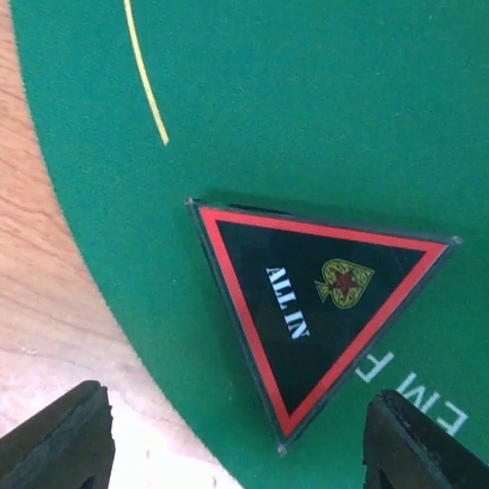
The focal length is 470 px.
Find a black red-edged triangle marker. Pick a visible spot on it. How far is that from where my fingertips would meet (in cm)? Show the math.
Where the fingertips would meet: pixel (242, 412), depth ≈ 9.5 cm
Black red-edged triangle marker: pixel (312, 288), depth ≈ 11.5 cm
Ahead = object depth − fingertip depth = 11.5 − 9.5 = 2.0 cm
Right of the fingertips ≈ 1.7 cm
Down from the fingertips ≈ -2.4 cm
Total distance = √(ahead² + right² + down²) = √(2.0² + 1.7² + (-2.4)²) = 3.6 cm
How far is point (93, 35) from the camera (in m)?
0.137
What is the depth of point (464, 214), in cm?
12.2
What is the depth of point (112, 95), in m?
0.135
